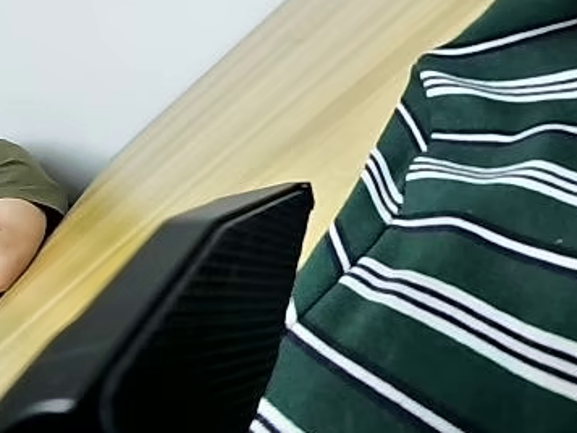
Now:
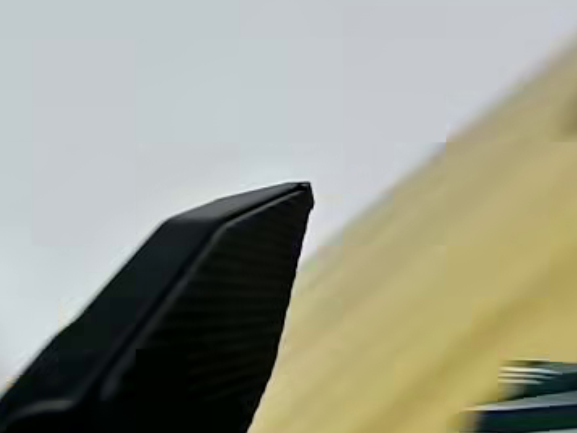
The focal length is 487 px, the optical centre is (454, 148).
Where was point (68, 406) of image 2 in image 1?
on the gripper
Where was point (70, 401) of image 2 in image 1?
on the gripper
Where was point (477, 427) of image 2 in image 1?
moved
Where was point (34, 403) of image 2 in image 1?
on the gripper
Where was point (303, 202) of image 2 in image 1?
on the gripper
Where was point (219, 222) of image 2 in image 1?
on the gripper
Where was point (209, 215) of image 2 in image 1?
on the gripper
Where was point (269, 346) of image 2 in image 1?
on the gripper
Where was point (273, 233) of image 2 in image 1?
on the gripper
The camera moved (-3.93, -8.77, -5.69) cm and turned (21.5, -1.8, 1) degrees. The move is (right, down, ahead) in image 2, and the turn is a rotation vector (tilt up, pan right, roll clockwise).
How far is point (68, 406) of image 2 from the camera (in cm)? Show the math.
Match in image 1: it moves with the camera, so can't triangulate
Depth by eye ≈ 4.5 cm
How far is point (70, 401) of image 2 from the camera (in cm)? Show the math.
Match in image 1: it moves with the camera, so can't triangulate
Depth by eye ≈ 4.6 cm
